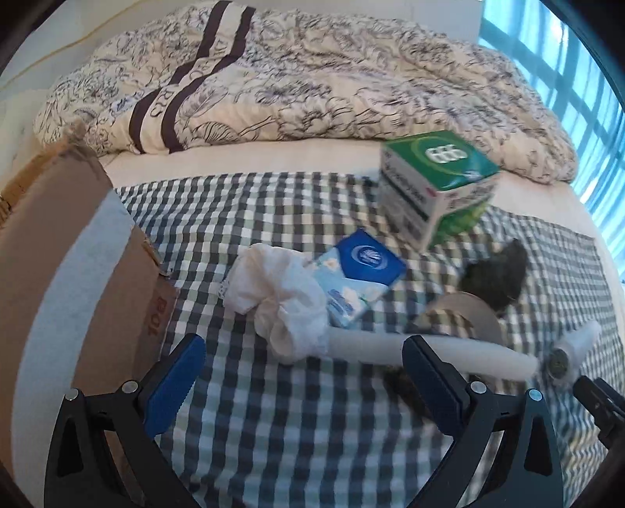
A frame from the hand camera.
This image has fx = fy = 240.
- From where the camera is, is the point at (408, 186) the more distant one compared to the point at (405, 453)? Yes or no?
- Yes
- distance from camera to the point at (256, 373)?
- Approximately 0.15m
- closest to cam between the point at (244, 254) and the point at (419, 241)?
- The point at (244, 254)
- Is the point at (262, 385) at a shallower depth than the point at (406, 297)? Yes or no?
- Yes
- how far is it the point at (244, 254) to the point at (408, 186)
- Approximately 0.13m
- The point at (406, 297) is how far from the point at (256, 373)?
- Approximately 0.13m
